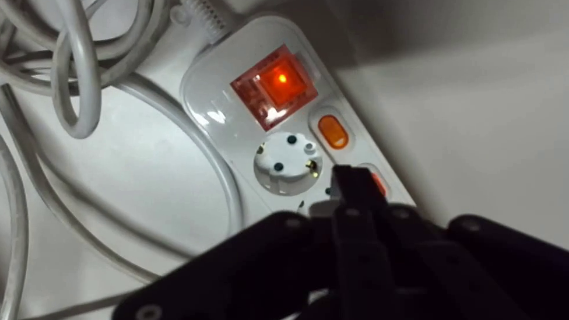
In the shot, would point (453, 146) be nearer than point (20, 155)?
No

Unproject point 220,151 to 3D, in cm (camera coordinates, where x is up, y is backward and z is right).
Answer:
(0.5, -23.5, -3.5)

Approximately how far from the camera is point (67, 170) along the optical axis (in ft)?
0.890

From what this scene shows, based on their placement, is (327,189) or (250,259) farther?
(327,189)

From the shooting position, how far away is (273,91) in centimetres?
22.3

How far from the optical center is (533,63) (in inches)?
10.66

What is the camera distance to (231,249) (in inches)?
4.24

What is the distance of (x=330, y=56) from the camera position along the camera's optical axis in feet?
0.845

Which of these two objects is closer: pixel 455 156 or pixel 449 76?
pixel 449 76

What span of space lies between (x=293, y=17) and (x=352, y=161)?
0.297ft

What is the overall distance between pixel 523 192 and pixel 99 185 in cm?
29.0

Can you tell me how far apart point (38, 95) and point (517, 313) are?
0.870 feet

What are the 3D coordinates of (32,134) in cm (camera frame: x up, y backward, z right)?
(1.6, -26.1, -15.6)

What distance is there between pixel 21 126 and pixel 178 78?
100mm

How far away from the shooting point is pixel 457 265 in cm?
9.7

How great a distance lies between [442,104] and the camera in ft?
0.904

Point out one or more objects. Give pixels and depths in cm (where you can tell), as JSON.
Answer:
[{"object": "reddish switch", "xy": [379, 185]}, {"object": "uncovered orange switch", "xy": [333, 132], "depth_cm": 23.6}]

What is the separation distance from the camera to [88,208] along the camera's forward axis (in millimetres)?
282
